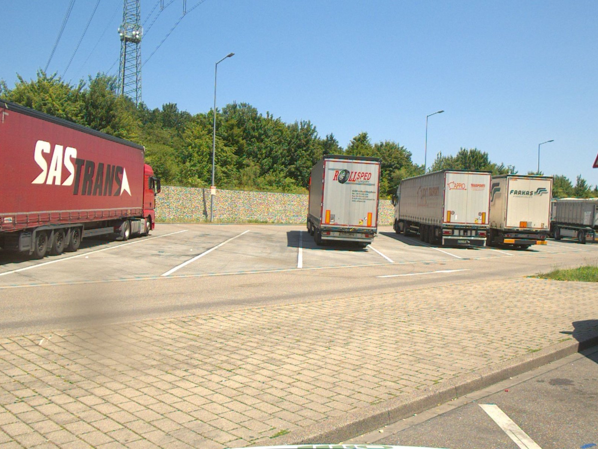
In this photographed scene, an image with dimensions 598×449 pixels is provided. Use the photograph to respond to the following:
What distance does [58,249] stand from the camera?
1886 centimetres

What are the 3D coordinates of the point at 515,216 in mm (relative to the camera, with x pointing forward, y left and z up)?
(32862, -11913, 439)

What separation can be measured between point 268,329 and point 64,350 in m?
2.39

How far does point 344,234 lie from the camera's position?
26.9m

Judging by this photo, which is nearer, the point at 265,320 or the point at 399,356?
the point at 399,356

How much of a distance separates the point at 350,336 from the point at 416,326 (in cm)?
125

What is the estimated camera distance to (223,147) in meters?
53.7

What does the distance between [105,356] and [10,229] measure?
11.3 meters

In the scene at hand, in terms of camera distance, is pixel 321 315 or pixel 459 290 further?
pixel 459 290

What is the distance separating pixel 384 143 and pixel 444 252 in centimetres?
4615

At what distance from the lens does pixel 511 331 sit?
7.94m

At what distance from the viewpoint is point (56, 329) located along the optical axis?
25.9 ft

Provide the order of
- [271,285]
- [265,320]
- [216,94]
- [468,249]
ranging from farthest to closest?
[216,94]
[468,249]
[271,285]
[265,320]

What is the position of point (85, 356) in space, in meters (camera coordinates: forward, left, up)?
(5.87, 2.05, -1.21)

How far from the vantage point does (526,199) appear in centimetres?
3283

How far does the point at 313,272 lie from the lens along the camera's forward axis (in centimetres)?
1742

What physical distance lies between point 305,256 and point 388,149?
5114cm

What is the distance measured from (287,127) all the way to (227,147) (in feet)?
31.8

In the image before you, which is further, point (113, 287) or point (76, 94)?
point (76, 94)

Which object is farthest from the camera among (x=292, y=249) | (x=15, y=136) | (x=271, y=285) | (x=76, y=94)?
(x=76, y=94)

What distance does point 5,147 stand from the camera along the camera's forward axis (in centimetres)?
1509

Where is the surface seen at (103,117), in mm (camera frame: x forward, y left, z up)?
(44927, 14447, 7530)

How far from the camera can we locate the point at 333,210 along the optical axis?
26.6 meters
